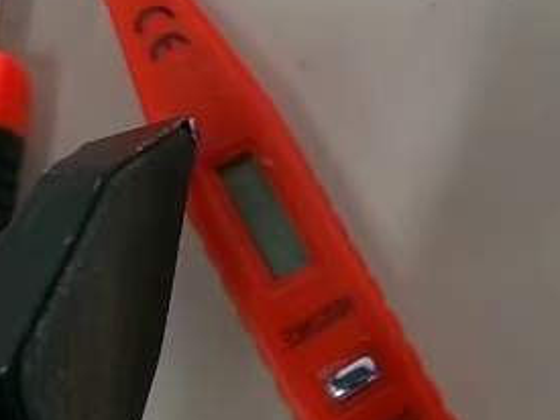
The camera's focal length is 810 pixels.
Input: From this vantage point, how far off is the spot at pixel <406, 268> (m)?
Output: about 0.115 m
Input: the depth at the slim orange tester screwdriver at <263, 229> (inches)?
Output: about 4.3 in
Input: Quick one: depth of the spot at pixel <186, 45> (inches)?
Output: about 4.5 in
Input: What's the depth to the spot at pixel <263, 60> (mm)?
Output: about 122 mm
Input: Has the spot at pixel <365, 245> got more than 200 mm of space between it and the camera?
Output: no
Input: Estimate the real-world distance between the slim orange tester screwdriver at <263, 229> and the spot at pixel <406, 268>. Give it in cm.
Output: about 2.2 cm
